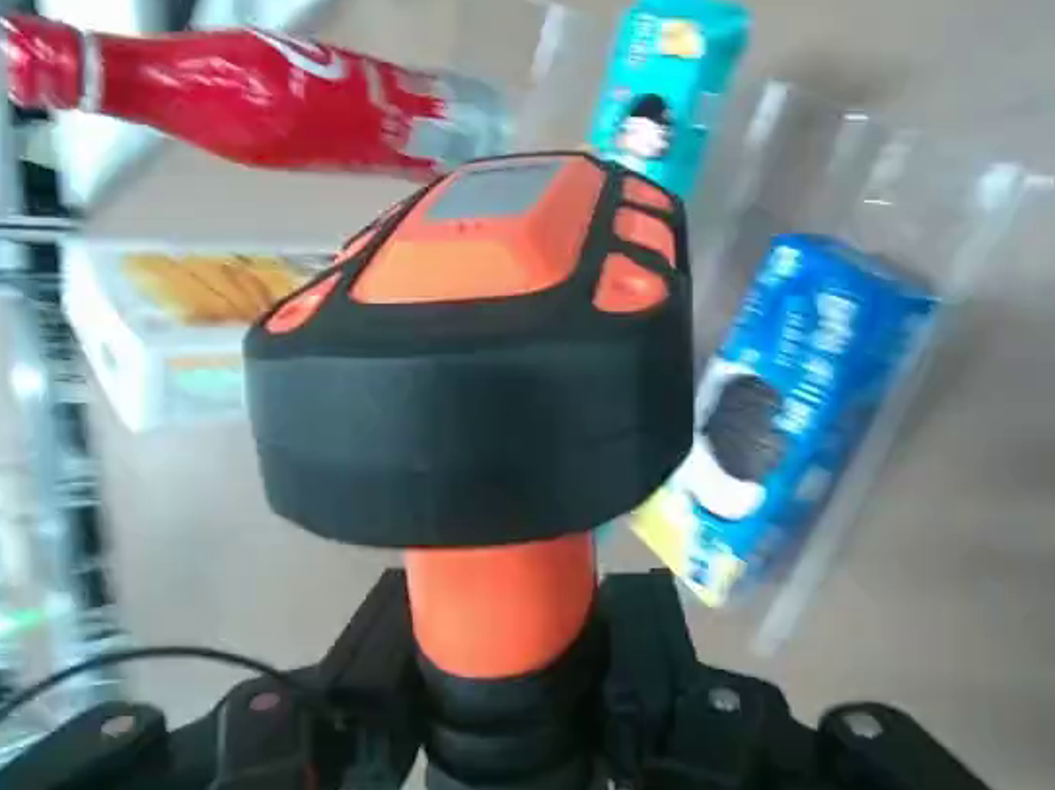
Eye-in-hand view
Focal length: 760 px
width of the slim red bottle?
49 mm.
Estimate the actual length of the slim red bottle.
183 mm.
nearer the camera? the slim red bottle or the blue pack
The slim red bottle.
